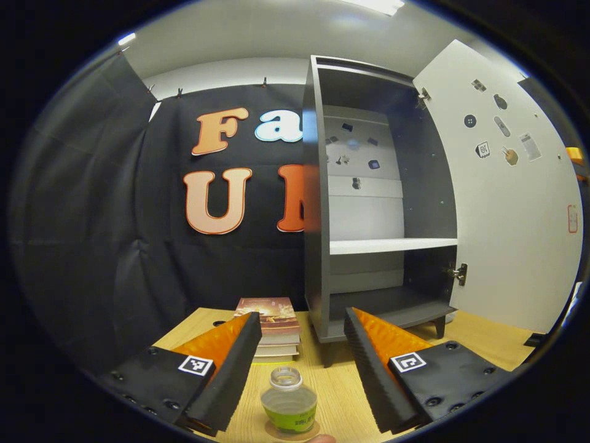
Prompt: 70 in — is point <201, 283> closer than that to the camera? Answer in JSON.
Response: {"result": true}

Prompt: 70 in — is point <211, 282> closer than that to the camera? Answer in JSON.
Response: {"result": true}

Prompt: 50 in — is point <380, 172> closer than that to the camera? Answer in JSON.
Response: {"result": true}

